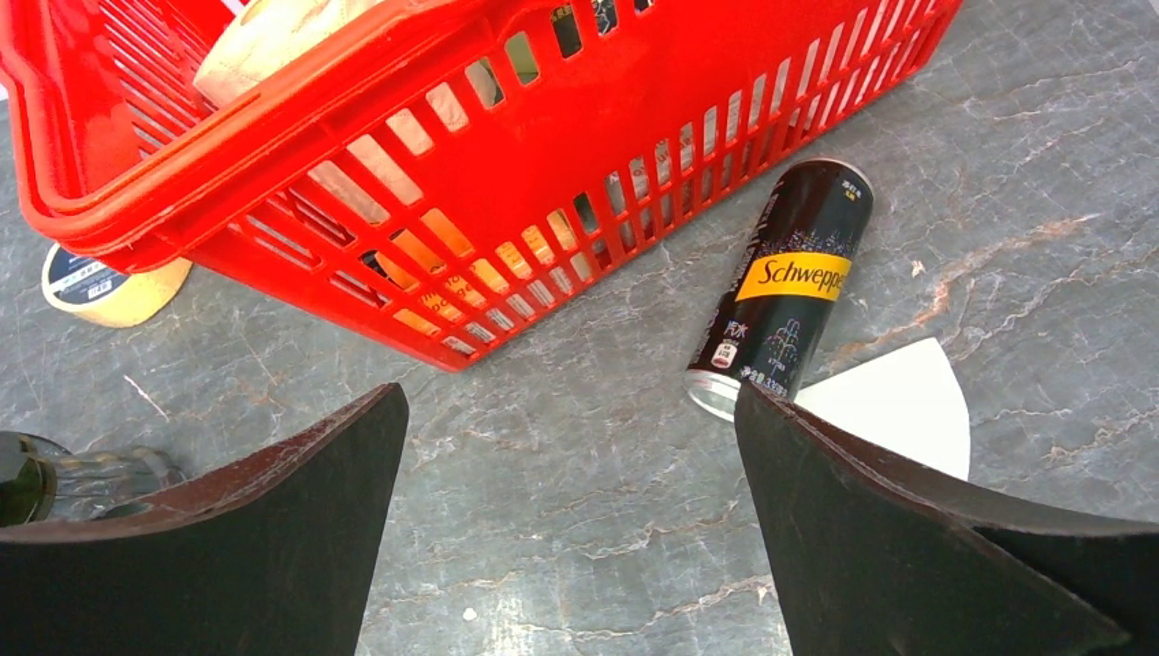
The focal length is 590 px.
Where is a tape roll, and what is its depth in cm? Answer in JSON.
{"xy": [114, 299], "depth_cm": 44.2}
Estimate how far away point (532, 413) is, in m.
0.36
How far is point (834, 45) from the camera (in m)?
0.30
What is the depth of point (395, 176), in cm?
26.2
